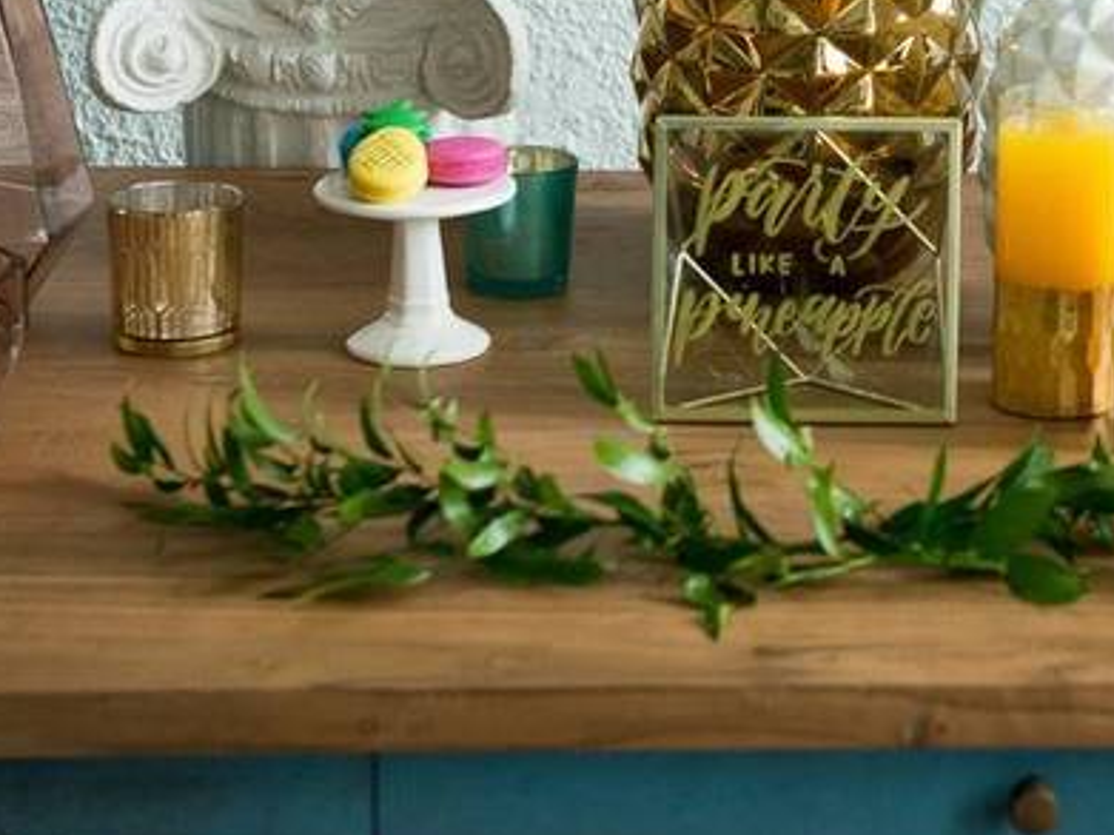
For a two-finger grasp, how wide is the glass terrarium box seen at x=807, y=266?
0.14 metres

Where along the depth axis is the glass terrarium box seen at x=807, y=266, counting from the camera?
1.94 metres

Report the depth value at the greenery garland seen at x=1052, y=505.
1.75 metres

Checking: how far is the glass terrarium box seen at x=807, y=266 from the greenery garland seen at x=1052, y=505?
0.23 metres

